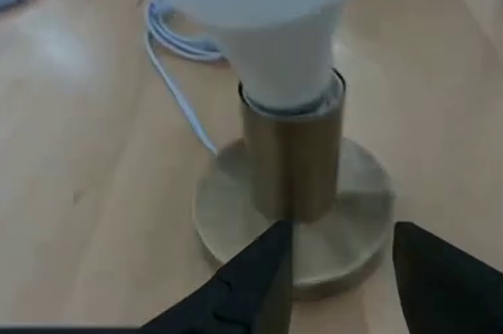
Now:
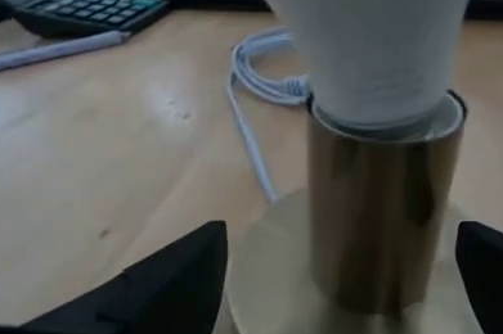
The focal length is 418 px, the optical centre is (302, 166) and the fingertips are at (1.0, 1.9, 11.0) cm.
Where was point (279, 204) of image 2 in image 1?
[223, 156]
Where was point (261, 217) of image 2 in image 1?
[211, 168]
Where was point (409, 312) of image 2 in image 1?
[324, 219]
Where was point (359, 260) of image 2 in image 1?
[291, 193]
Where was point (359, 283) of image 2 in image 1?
[292, 207]
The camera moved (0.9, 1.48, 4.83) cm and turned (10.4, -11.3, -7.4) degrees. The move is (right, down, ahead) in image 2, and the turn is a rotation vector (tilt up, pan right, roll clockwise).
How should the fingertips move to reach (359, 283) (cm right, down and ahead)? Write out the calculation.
Same point in image 1: (292, 207)
Lens distortion: small
Corrected for the turn = (292, 207) rotated by (-10.4, 11.3, 7.4) degrees = (366, 291)
Disparity in y = 291 − 283 = 8 px, too small to triangulate
Estimated depth ≈ 11.9 cm
Right of the camera = (x − centre x) × depth / focal length = (359 − 302) × 11.9 / 418 = 1.6 cm
Down from the camera = (y − centre y) × depth / focal length = (283 − 166) × 11.9 / 418 = 3.3 cm
Offset = (right, down, depth) − fingertips = (1.6, 3.3, 11.9) − (1.0, 1.9, 11.0) = (0.6, 1.4, 0.9) cm
Would closing now pinch that exact spot? maybe
